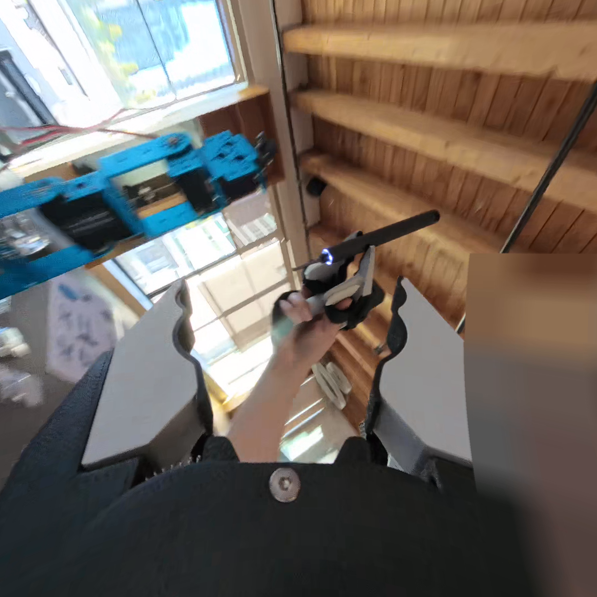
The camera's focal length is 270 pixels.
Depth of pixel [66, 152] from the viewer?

It's about 2361 millimetres away.

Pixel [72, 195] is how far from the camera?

It's 173 millimetres away.

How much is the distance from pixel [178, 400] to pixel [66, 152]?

roughly 3362 millimetres

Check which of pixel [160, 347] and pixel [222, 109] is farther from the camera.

Pixel [222, 109] sits farther back.

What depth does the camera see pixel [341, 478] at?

Maybe 51 millimetres.

